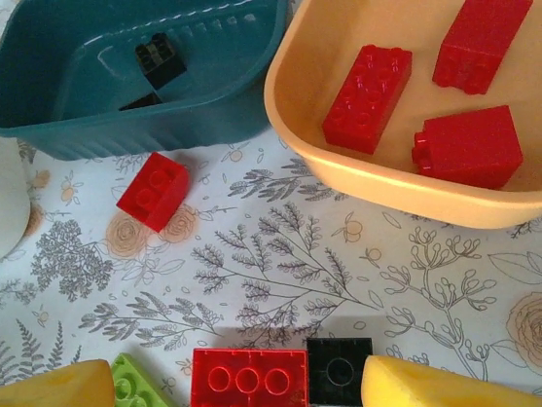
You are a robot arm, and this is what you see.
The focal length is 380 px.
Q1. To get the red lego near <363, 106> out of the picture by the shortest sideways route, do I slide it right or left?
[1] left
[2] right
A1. [2] right

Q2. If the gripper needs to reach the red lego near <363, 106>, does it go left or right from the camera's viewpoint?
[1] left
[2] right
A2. [2] right

